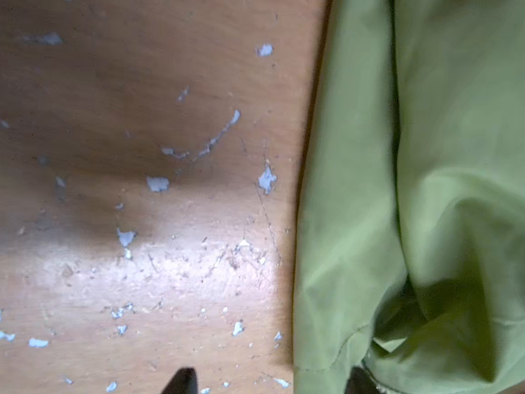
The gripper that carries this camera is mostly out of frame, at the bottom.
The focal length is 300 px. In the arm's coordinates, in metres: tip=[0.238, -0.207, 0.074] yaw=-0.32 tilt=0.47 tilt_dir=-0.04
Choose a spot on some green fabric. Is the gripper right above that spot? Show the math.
Green fabric: pixel (481, 35)
Where the gripper would land: (204, 279)
Gap right in the image ≈ 0.097 m
Gap up in the image ≈ 0.099 m
Image right, in the arm's axes = (cos(yaw), sin(yaw)) = (cos(-0.32), sin(-0.32)) = (0.949, -0.315)
Image up, in the arm's axes = (-sin(yaw), cos(yaw)) = (0.315, 0.949)
Move = gap right × image right + gap up × image up = 0.097 × (0.949, -0.315) + 0.099 × (0.315, 0.949) = (0.123, 0.063) m
Target = tip + move = (0.238, -0.207) + (0.123, 0.063) = (0.361, -0.144) m
Distance to move = √(0.123² + 0.063²) = 0.138 m
Lined up (within 0.02 m)? 0.138 ≥ 0.02, so no
